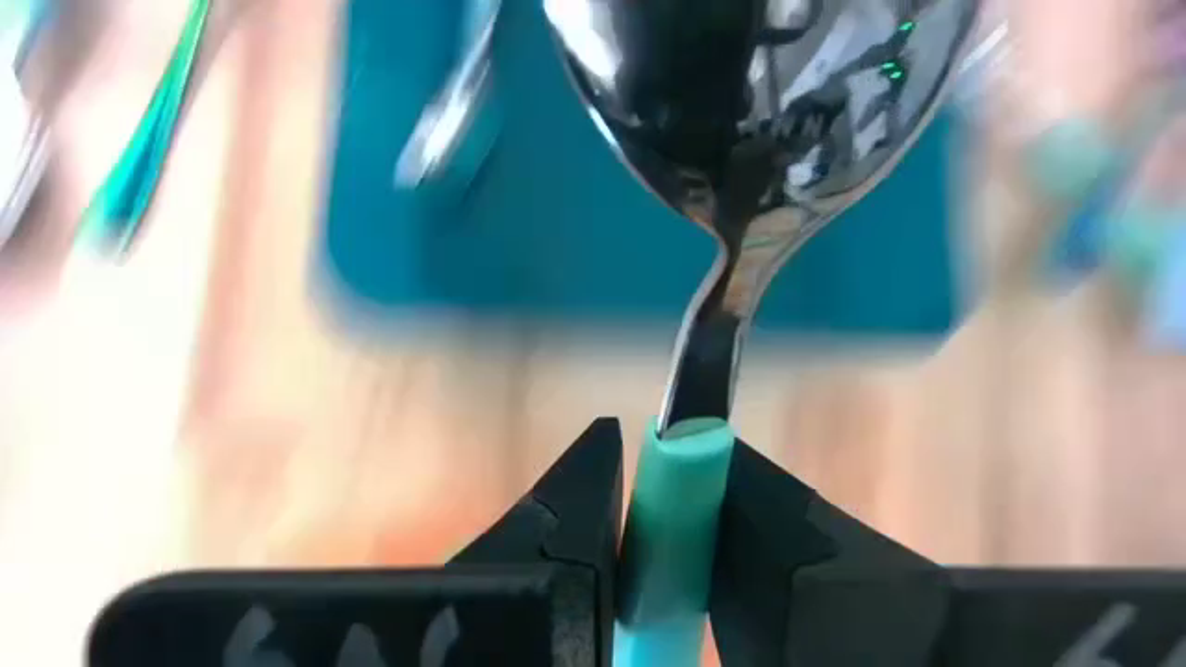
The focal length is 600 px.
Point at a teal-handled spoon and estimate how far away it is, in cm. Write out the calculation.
Position in the image: (113, 219)
Edges: (98, 249), (199, 47)
Span in the image = sqrt((199 - 98)**2 + (249 - 47)**2) = 226 px
Physical span ~ 8.4 cm
Depth = focal length * physical span / span in the image = 600 * 8.4 / 226 = 22.3 cm
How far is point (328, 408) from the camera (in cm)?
21.6
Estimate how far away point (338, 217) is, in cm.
22.3
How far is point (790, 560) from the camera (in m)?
0.06
